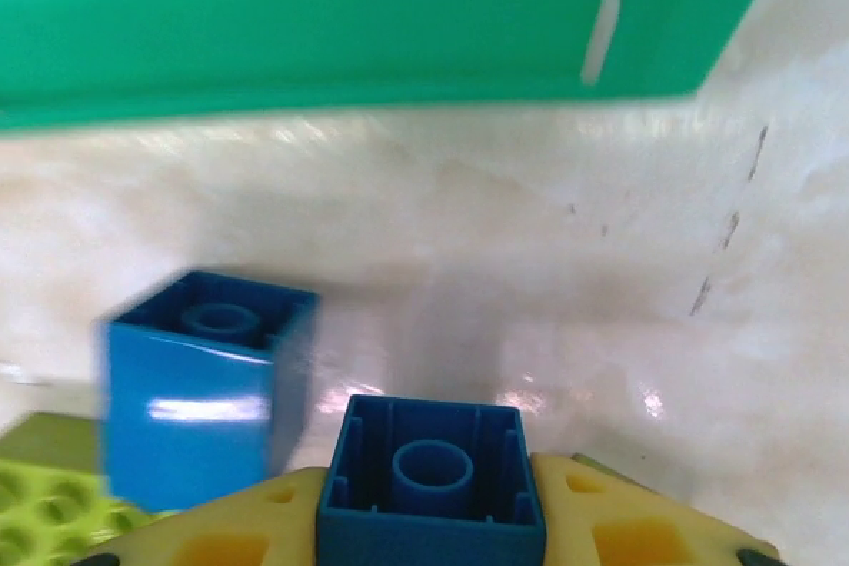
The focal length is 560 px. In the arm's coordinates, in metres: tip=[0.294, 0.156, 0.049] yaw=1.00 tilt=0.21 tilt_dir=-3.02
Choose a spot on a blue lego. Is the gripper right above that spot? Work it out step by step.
Blue lego: at (432, 523)
Going straight down, the gripper lands at: (415, 493)
Error right in the image ≈ 0.004 m
Error up in the image ≈ 0.006 m (measured parallel to the ground, though from here the point appears below the landing spot)
Image right, in the arm's axes = (cos(yaw), sin(yaw)) = (cos(1.00), sin(1.00)) = (0.540, 0.841)
Image up, in the arm's axes = (-sin(yaw), cos(yaw)) = (-0.841, 0.540)
Move = error right * image right + error up * image up = 0.004 * (0.540, 0.841) + 0.006 * (-0.841, 0.540) = (-0.003, 0.007) m
Target = tip + move = (0.294, 0.156) + (-0.003, 0.007) = (0.291, 0.163) m
Distance to move = sqrt((-0.003)^2 + 0.007^2) = 0.008 m
Lined up (within 0.02 m)? 0.008 < 0.02, so yes
